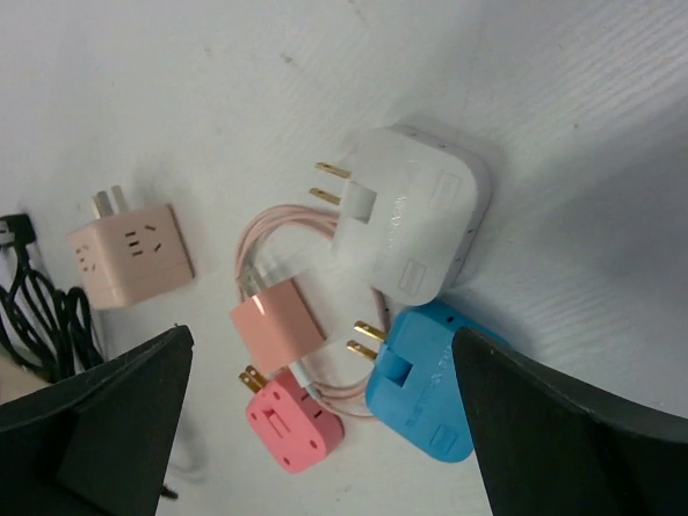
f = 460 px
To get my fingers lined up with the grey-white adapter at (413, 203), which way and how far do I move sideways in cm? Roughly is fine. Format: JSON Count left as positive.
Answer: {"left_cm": -4}
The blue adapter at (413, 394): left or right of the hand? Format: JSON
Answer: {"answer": "right"}
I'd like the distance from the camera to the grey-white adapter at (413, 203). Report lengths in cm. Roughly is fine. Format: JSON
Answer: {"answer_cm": 18}
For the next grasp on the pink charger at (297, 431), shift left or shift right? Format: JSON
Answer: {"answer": "left"}
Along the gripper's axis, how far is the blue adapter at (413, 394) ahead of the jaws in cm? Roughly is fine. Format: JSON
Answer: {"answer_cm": 1}
